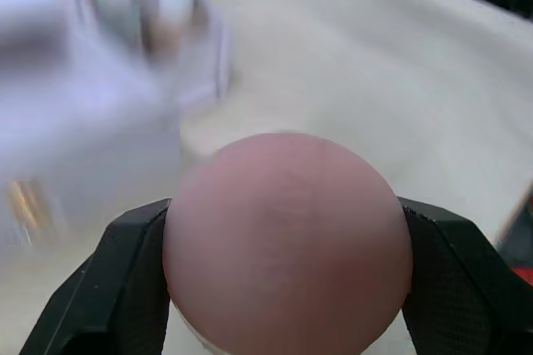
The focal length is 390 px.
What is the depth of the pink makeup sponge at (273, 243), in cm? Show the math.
Actual span ≈ 5.3 cm
Endpoints: (179, 195), (398, 309)
Span in pixels = √((398 - 179)² + (309 - 195)²) = 247 px
Depth = focal length · actual span / span in pixels = 390 · 5.3 / 247 = 8.4 cm
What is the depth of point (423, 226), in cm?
8.0
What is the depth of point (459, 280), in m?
0.07
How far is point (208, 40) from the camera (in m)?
0.33
